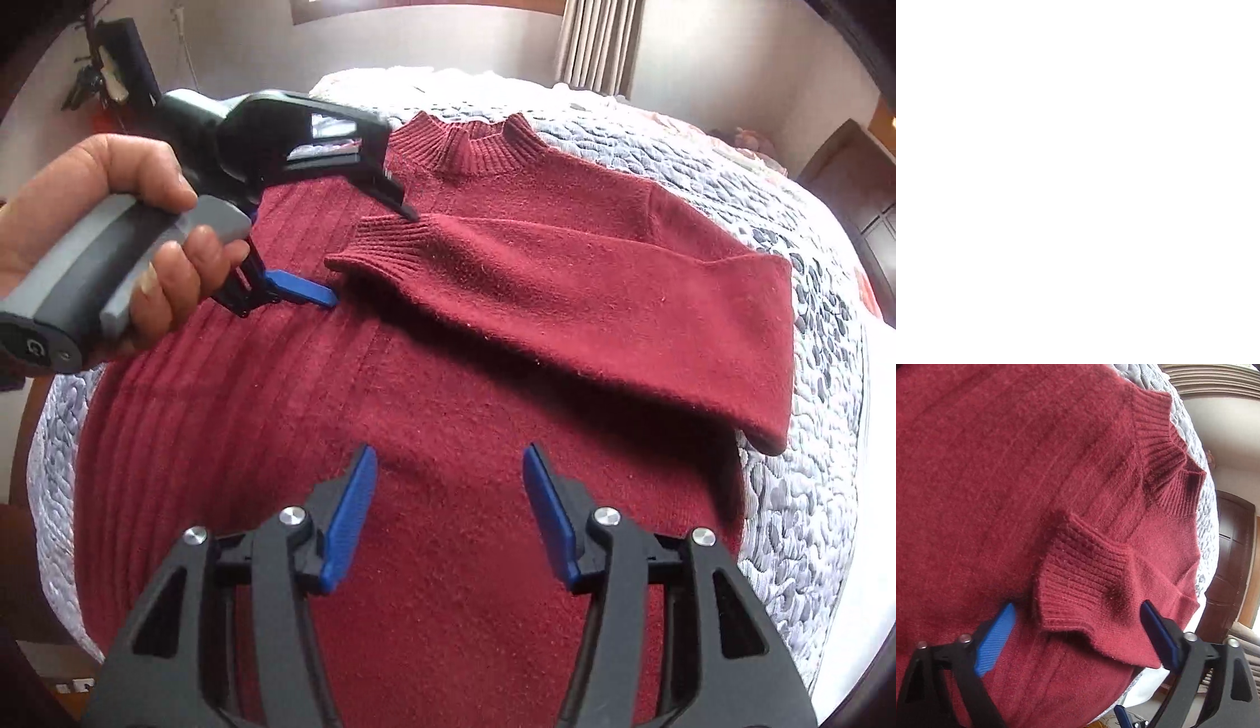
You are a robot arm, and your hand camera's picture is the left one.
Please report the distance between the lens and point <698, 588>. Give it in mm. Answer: 47 millimetres.
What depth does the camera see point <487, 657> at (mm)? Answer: 120 millimetres.
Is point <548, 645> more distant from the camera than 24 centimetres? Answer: No.
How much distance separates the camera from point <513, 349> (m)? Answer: 0.185 metres.
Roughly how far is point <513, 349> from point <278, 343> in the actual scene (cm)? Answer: 14.6 centimetres.
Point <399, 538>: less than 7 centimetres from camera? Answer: No.
